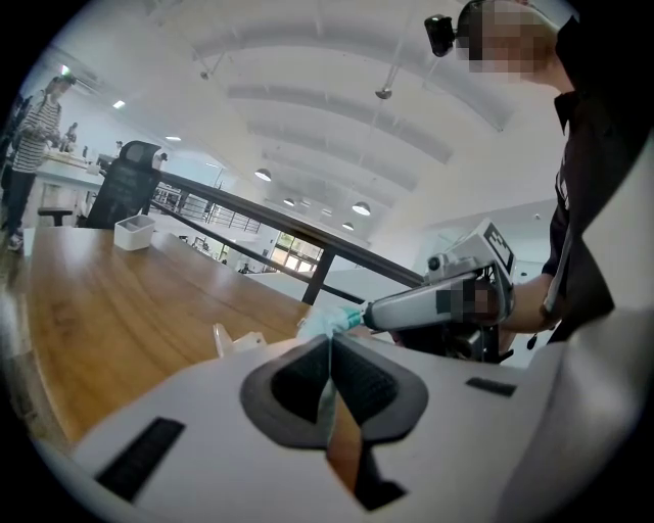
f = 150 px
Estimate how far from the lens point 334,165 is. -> Looks like 425.6 cm.
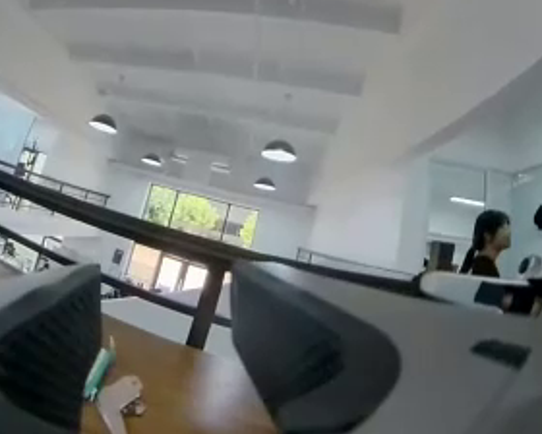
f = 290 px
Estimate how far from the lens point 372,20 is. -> Looks like 305.4 cm.
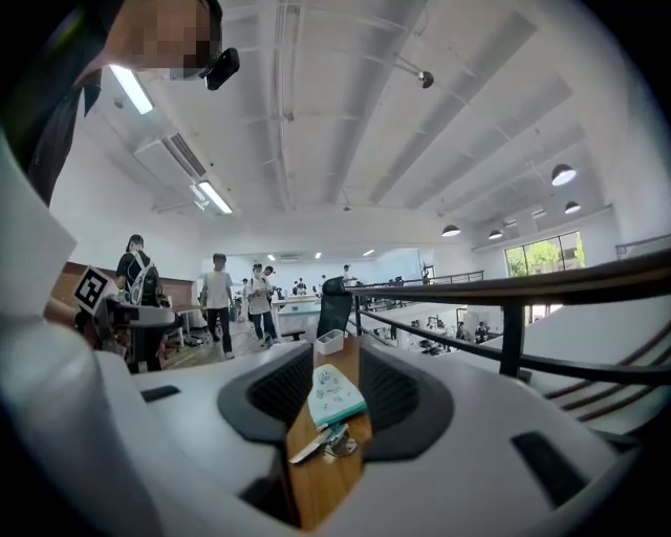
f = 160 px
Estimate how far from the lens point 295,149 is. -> Looks like 246.5 cm.
